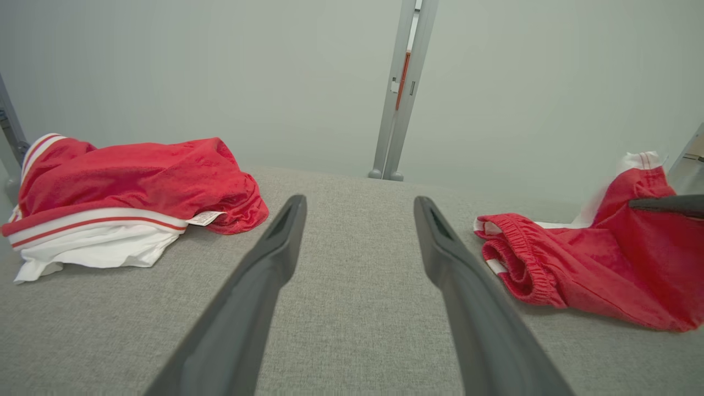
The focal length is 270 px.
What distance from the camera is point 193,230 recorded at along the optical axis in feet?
0.967

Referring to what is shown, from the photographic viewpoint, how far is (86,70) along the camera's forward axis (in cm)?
63.4

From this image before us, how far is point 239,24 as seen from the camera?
0.612m

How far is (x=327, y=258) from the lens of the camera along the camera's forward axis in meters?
0.282

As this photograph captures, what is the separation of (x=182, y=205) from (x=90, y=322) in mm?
118

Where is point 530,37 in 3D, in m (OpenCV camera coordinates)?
(0.446, -0.378, 0.650)

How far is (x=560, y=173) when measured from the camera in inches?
33.17

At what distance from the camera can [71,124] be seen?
2.293 ft

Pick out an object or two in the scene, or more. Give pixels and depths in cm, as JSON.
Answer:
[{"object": "garment", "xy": [594, 264], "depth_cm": 26.2}]

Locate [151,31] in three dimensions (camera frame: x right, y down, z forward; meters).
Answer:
(-0.467, -0.371, 0.606)

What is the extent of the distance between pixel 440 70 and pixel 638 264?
56.6cm

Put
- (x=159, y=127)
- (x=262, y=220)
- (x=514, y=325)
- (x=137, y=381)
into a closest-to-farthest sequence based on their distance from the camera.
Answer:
1. (x=514, y=325)
2. (x=137, y=381)
3. (x=262, y=220)
4. (x=159, y=127)

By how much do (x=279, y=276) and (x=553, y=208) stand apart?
1.784 feet

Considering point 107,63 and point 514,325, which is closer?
point 514,325

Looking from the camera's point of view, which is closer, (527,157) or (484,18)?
(484,18)

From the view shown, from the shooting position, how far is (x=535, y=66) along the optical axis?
684mm

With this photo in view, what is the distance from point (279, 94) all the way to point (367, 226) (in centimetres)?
50.7

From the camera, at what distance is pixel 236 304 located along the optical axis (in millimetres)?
63
